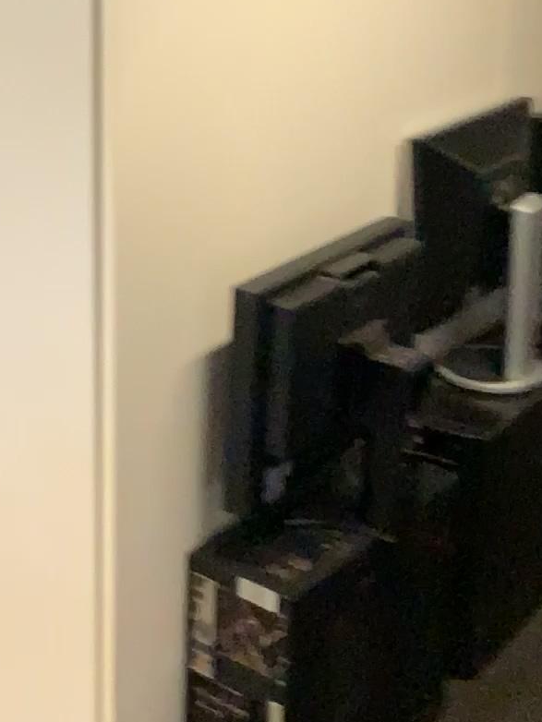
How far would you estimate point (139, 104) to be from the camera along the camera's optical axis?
191 cm

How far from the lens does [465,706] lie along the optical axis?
2625 mm

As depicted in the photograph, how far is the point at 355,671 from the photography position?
2376 mm

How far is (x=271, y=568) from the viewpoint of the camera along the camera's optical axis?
7.18 ft

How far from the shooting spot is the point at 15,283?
6.57 ft

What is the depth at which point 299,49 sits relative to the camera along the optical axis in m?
2.16

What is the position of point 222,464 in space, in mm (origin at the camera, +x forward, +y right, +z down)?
(2140, -68, 143)

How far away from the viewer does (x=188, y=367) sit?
2.10m

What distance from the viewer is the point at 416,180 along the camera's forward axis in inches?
95.0

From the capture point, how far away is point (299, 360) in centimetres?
208
